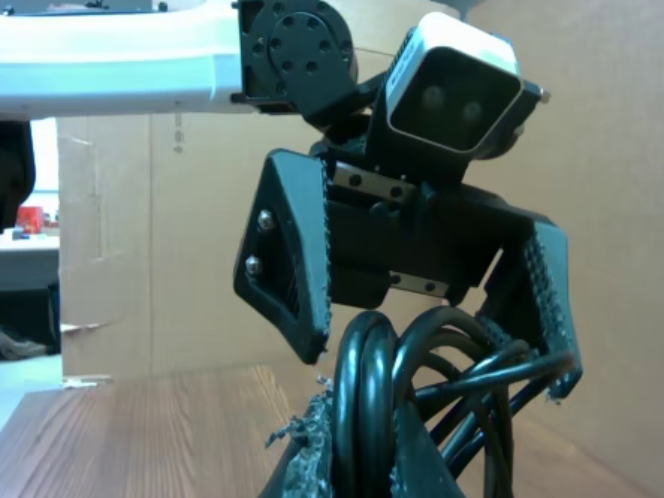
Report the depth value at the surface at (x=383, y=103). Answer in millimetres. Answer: Close to 209 millimetres.
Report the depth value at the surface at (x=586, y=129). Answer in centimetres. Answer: It's roughly 71.9 centimetres from the lens.
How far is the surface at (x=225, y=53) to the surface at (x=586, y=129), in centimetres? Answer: 63.6 centimetres or so.
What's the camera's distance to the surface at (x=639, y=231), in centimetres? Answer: 62.0 centimetres.
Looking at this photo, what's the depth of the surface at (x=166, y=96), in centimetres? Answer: Estimated at 29.9 centimetres.
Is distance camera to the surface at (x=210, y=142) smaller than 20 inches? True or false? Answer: false
